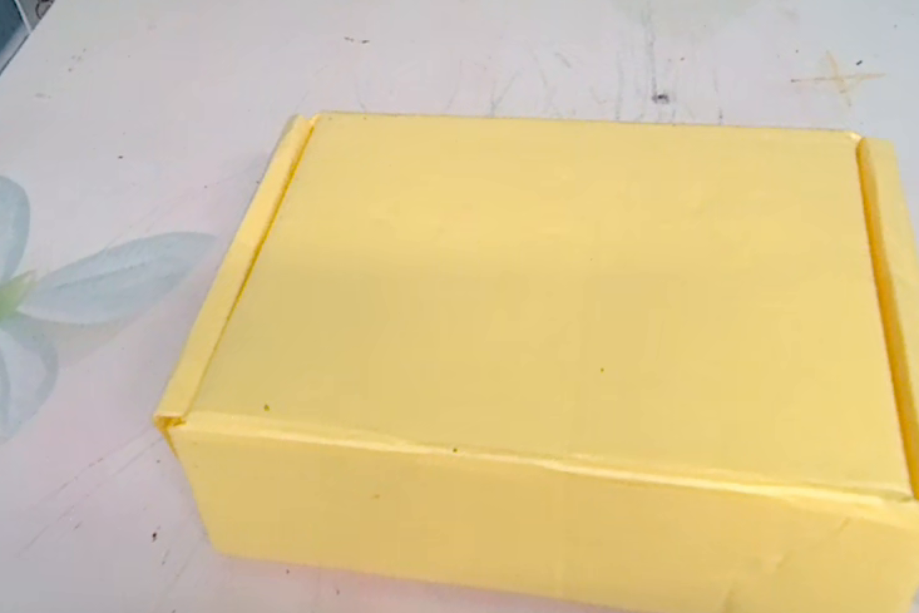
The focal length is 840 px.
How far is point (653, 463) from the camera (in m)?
0.157
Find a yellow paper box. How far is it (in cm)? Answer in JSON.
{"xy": [566, 354], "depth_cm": 17.5}
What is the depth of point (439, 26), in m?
0.349
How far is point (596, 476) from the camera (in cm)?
15.9
